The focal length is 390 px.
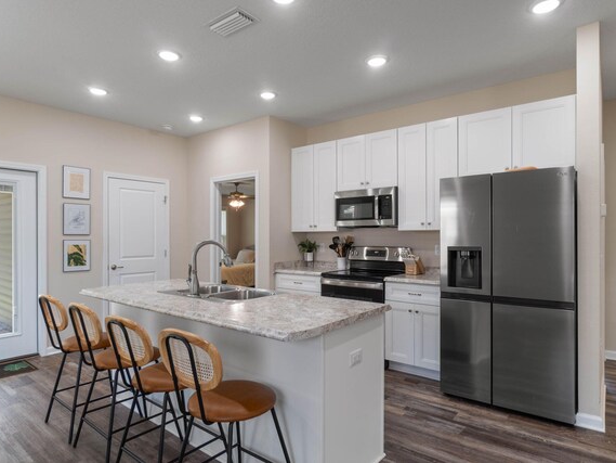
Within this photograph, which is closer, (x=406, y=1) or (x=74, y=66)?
(x=406, y=1)

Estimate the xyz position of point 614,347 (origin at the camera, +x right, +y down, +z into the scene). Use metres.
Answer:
(3.22, 1.22, 4.06)

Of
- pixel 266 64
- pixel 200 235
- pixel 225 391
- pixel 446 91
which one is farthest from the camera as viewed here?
pixel 200 235

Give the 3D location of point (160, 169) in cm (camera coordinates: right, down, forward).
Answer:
(-203, -85, 542)

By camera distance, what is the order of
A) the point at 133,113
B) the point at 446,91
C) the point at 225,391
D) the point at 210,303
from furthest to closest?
the point at 133,113, the point at 446,91, the point at 210,303, the point at 225,391

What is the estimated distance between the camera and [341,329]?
1.95m

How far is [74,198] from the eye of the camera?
454cm

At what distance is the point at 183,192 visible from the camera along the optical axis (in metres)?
5.70

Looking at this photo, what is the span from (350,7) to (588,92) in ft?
5.69

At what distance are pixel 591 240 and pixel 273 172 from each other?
3.20 m

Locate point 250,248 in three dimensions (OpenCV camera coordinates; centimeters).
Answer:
(-145, 44, 992)

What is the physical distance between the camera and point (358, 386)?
207 centimetres

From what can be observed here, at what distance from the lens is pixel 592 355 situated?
8.60 ft

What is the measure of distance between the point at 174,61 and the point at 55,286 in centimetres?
290

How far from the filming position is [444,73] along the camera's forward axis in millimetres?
3422

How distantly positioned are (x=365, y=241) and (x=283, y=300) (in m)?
2.35

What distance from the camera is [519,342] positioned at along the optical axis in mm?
2797

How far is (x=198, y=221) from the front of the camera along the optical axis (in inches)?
218

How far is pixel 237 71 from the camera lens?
3412mm

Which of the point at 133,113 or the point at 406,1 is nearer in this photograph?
the point at 406,1

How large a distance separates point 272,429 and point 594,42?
3195 mm

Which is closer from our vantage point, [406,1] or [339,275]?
[406,1]

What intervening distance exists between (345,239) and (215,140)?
2.23 metres
